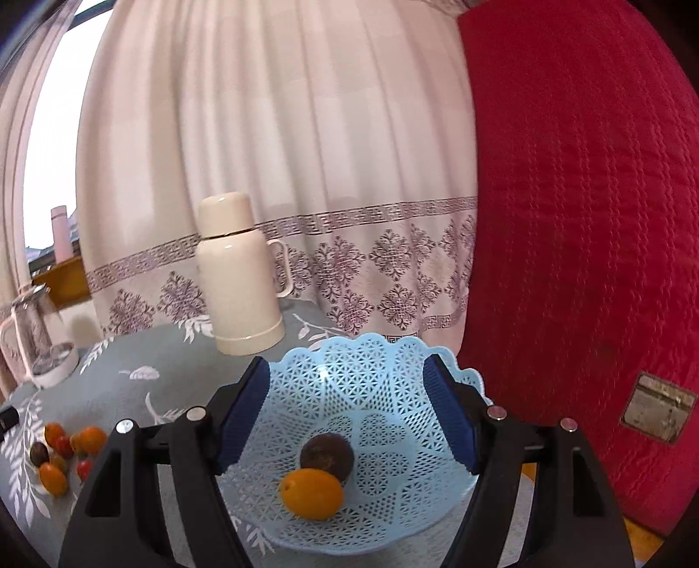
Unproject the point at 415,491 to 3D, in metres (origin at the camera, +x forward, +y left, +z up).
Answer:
(0.146, -0.048, -0.145)

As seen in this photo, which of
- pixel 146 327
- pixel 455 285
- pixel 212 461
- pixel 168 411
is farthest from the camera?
pixel 455 285

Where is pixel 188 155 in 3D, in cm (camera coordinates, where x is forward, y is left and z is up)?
(49.3, 37.1, 30.9)

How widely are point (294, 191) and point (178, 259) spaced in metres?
0.327

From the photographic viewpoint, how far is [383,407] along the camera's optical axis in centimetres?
24.6

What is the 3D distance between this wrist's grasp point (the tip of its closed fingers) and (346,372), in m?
0.154

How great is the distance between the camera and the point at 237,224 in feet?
1.196

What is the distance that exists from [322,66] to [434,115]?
1.392ft

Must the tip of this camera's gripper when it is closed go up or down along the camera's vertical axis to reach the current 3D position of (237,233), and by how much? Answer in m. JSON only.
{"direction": "up", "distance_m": 0.118}

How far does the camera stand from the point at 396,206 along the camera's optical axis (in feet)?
2.396

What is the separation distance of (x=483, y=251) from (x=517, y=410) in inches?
24.93

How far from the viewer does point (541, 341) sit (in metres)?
0.715

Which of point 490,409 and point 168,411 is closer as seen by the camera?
point 490,409

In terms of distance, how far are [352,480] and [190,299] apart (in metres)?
0.558

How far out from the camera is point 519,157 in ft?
2.386

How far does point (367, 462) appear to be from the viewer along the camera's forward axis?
7.34 inches

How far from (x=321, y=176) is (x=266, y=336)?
39.2cm

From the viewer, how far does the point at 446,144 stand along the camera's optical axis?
80.9cm

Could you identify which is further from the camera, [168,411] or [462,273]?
[462,273]

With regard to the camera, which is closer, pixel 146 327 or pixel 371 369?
pixel 371 369

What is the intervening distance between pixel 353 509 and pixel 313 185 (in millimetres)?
605

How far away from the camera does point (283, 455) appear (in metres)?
0.200

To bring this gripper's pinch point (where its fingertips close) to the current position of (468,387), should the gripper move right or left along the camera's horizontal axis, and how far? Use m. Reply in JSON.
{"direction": "right", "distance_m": 0.043}

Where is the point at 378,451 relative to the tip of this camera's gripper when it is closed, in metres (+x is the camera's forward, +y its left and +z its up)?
(0.068, -0.025, -0.101)

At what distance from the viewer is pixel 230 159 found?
54.6 centimetres

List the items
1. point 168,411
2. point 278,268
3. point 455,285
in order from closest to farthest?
point 168,411
point 278,268
point 455,285

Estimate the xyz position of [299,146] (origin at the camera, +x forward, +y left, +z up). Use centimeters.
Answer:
(56.9, 11.2, 33.7)
